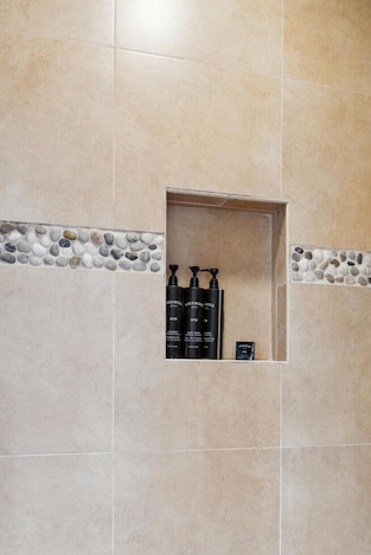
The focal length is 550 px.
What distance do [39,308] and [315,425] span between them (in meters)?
0.82

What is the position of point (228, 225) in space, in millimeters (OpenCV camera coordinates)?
(125, -141, 1660)

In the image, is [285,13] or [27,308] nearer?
[27,308]

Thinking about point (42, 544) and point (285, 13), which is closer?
point (42, 544)

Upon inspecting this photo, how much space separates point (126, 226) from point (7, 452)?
63 cm

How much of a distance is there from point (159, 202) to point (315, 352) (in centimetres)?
60

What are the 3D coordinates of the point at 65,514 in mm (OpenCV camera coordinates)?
(-295, 584, 1287)

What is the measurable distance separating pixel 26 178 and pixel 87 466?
28.4 inches

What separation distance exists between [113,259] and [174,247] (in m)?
0.24

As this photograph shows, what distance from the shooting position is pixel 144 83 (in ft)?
5.00

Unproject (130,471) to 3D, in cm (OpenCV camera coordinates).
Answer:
(-14, 50, 135)

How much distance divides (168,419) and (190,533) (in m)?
0.31

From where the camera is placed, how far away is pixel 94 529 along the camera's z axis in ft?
4.25

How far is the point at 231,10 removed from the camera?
64.6 inches

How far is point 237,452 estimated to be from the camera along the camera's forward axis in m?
1.44

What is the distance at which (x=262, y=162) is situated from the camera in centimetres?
159

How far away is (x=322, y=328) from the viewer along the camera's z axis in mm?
1578

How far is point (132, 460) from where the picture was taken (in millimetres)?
1353

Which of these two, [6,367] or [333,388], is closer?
[6,367]

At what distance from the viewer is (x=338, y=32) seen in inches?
68.5

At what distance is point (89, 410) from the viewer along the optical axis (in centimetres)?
135
